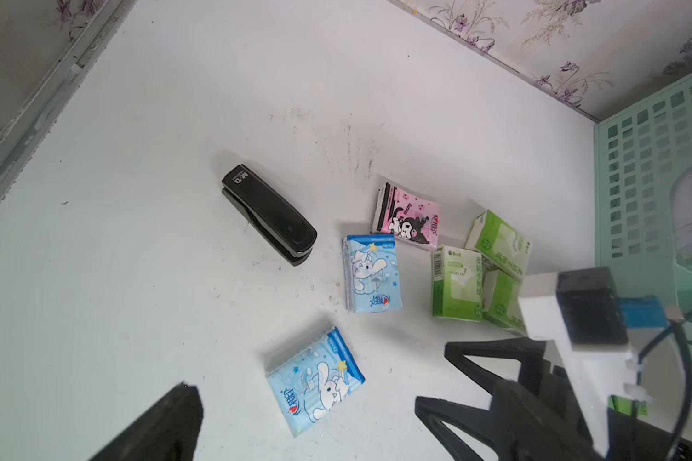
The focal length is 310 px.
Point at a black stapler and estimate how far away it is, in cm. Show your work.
Pixel: (290, 234)
Endpoints: (229, 172), (310, 253)
Size in pixels = sqrt((310 - 229)**2 + (253 - 172)**2) = 115 px
True size ~ 10.4 cm
Distance from the camera = focal length * true size / size in pixels = 310 * 10.4 / 115 = 28.0 cm
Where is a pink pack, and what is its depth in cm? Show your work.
Pixel: (407, 215)
Endpoints: (376, 206), (438, 226)
Size in pixels = sqrt((438 - 376)**2 + (226 - 206)**2) = 65 px
True size ~ 7.6 cm
Distance from the camera = focal length * true size / size in pixels = 310 * 7.6 / 65 = 36.2 cm
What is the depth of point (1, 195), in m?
0.261
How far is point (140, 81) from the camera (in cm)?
31.9
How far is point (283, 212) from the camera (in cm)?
28.6
